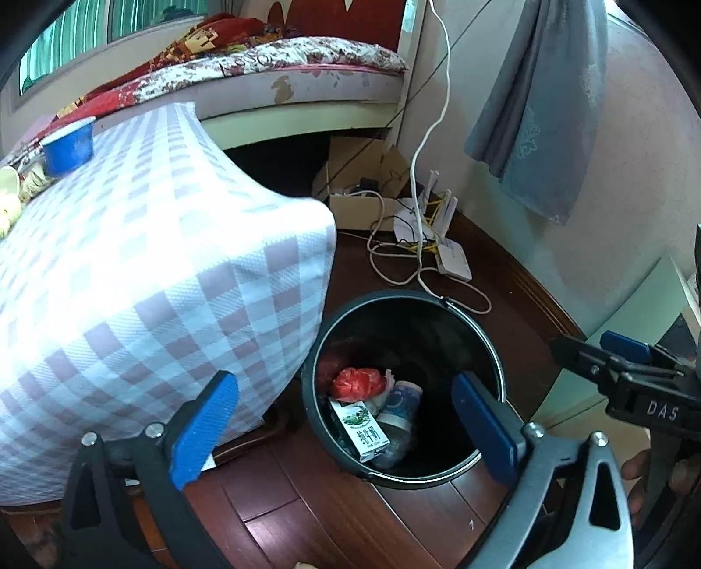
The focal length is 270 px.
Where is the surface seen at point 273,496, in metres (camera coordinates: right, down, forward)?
(-0.118, 0.339, 0.357)

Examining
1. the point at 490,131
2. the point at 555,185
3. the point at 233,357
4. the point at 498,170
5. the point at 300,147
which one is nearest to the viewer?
the point at 233,357

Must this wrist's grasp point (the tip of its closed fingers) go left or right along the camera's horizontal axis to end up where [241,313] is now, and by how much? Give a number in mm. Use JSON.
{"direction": "left", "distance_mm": 48}

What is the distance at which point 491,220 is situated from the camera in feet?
2.356

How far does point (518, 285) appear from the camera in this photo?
0.692 m

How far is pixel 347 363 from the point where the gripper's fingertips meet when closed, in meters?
0.288

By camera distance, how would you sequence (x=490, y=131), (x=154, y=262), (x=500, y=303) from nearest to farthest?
(x=154, y=262), (x=490, y=131), (x=500, y=303)

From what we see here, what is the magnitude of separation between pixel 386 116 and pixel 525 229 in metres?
0.581

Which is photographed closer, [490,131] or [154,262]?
[154,262]

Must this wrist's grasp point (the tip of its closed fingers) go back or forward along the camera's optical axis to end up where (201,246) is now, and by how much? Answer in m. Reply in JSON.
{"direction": "back", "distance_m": 0.038}

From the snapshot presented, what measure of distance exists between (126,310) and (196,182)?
74mm

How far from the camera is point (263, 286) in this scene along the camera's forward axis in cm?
11.7

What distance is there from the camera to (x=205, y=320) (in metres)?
0.108

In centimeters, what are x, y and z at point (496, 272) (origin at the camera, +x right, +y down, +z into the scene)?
(48.0, -8.3, 73.8)

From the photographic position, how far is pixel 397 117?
779 millimetres

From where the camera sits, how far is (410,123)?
78.9 centimetres

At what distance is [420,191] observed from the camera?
0.899 m

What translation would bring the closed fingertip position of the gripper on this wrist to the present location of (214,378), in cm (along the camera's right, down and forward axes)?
(-5.3, -0.2, -3.3)

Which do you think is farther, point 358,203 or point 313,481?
point 358,203

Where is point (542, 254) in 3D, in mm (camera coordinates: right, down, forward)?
(573, -128, 606)

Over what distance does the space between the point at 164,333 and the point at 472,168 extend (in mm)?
870

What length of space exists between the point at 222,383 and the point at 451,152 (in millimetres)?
901

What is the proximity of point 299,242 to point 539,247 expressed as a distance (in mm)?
776

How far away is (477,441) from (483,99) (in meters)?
0.846

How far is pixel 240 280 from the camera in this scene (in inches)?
4.21

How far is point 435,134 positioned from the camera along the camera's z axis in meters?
0.733

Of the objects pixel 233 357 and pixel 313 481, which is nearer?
pixel 233 357
